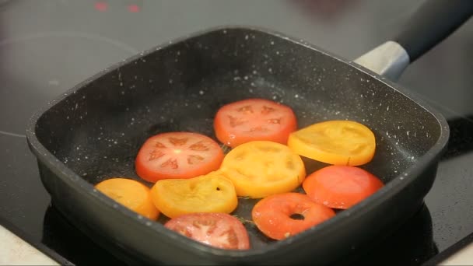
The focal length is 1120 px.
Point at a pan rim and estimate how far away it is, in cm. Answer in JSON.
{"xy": [275, 246], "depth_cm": 72.8}
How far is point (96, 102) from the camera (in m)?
0.937
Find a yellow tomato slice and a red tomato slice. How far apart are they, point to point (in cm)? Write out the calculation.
Yellow tomato slice: at (334, 142), depth ~ 92.3 cm
Red tomato slice: at (177, 156), depth ~ 90.2 cm
Offset across the image ~ 12.9 cm
Depth offset = 92.3 - 90.2 = 2.1 cm
Total distance = sqrt(offset across the image**2 + depth offset**2) = sqrt(12.9**2 + 2.1**2) = 13.1 cm
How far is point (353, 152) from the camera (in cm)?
90.9
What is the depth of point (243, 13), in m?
1.184
